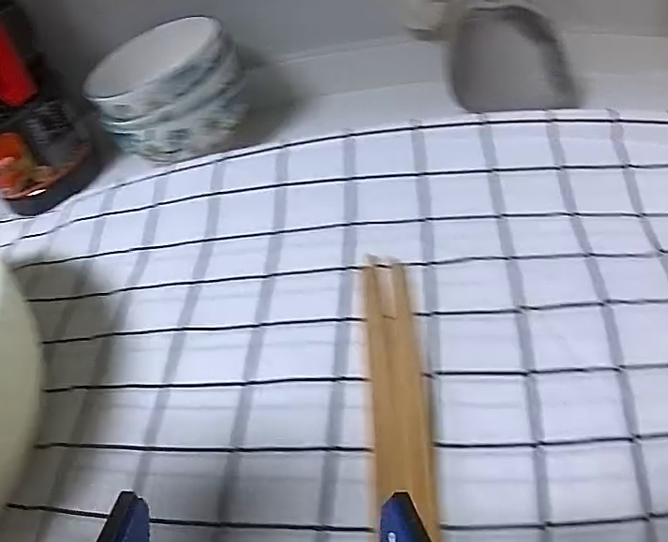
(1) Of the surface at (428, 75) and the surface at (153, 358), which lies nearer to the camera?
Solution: surface at (153, 358)
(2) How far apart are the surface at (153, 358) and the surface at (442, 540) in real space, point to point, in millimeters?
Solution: 189
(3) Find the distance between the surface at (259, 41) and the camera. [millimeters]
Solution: 483
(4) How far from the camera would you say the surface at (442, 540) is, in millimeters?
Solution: 212
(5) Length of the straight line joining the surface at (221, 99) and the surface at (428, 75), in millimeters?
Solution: 187
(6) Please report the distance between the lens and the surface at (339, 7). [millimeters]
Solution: 461
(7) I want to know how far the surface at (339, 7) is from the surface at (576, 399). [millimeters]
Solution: 370
